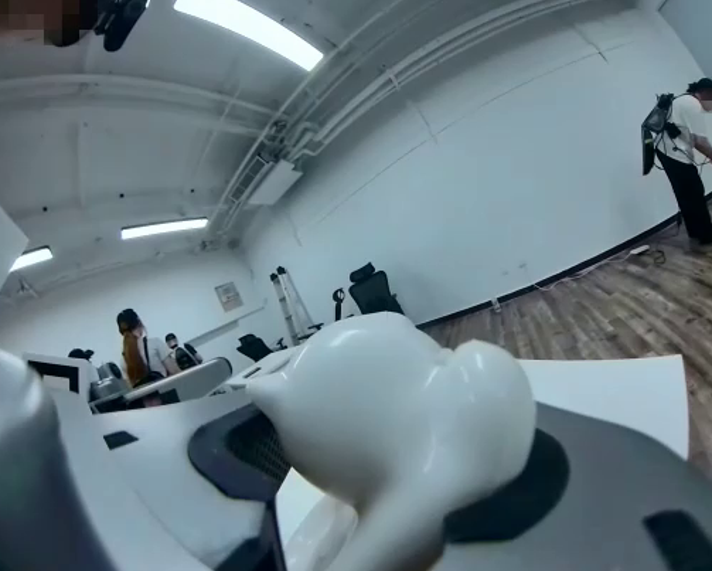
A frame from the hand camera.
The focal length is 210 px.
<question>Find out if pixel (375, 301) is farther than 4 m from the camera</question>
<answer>No</answer>
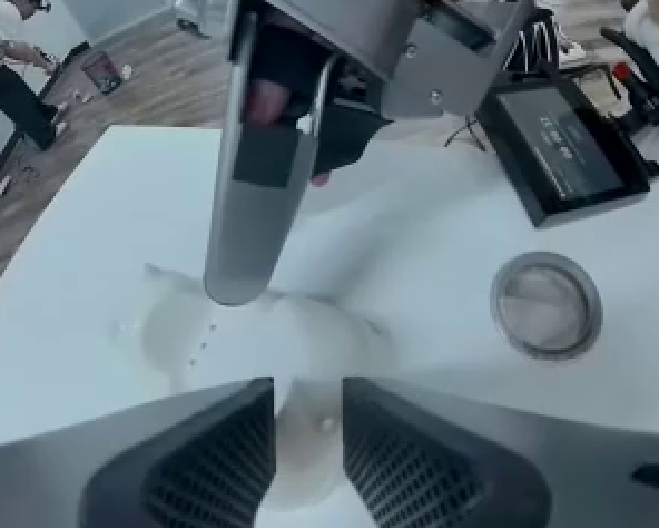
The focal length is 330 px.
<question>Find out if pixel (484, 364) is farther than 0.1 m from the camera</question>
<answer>Yes</answer>
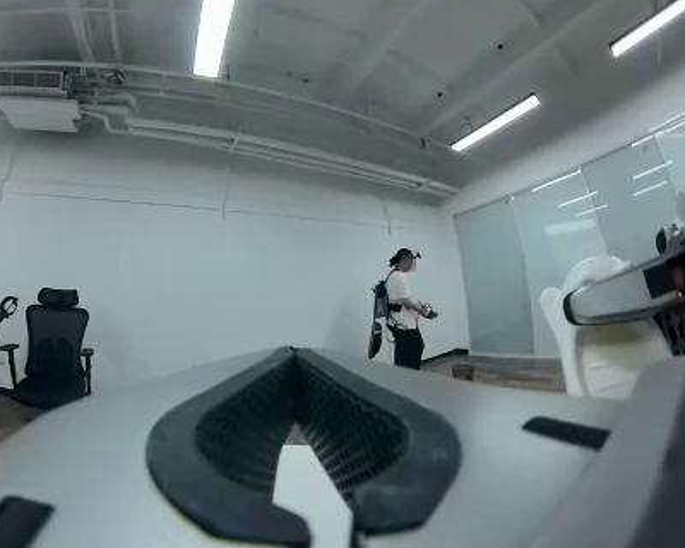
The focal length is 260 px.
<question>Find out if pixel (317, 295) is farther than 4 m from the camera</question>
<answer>No</answer>
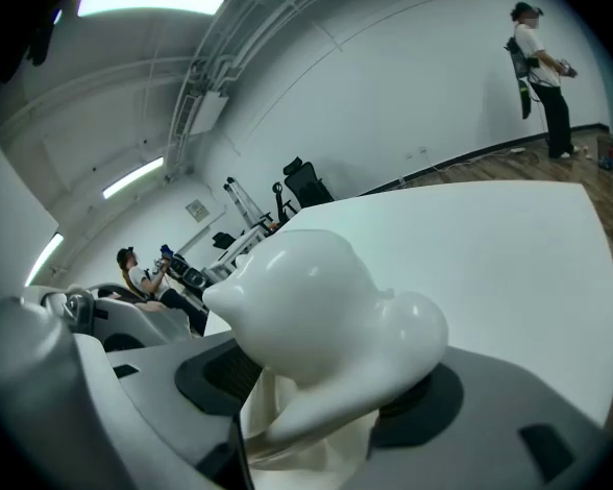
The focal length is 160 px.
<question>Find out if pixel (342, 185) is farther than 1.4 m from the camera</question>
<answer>Yes</answer>
